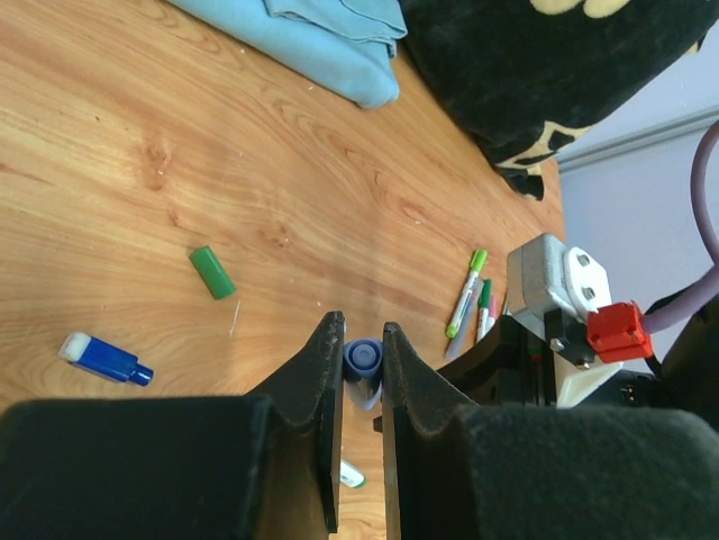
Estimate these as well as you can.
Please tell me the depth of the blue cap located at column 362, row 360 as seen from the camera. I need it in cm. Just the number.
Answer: 12.2
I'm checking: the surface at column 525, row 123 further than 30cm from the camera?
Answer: yes
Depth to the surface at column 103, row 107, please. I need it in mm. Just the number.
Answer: 224
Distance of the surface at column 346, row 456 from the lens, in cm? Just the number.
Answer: 31.1
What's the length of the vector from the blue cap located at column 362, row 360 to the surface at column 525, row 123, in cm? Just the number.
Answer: 48.9
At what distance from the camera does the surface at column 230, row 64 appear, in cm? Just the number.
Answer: 29.3
